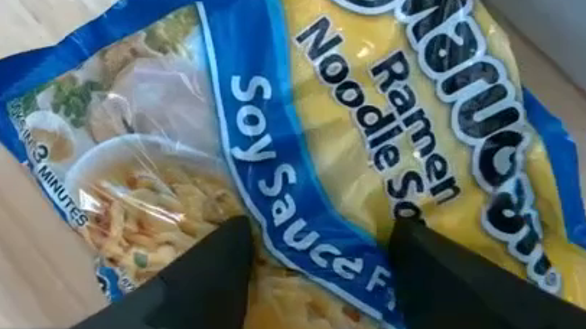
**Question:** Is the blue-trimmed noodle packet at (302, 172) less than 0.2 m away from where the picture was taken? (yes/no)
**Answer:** yes

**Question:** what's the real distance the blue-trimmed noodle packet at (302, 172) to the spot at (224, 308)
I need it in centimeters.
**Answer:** Just about 2.8 cm.

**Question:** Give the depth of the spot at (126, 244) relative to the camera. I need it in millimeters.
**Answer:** Close to 90 mm.

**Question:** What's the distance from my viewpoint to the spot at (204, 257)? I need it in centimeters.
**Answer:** Estimated at 8.0 cm.

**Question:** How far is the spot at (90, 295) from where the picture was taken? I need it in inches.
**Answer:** The spot at (90, 295) sits about 4.5 in away.

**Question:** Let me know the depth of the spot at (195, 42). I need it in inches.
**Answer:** The spot at (195, 42) sits about 3.4 in away.

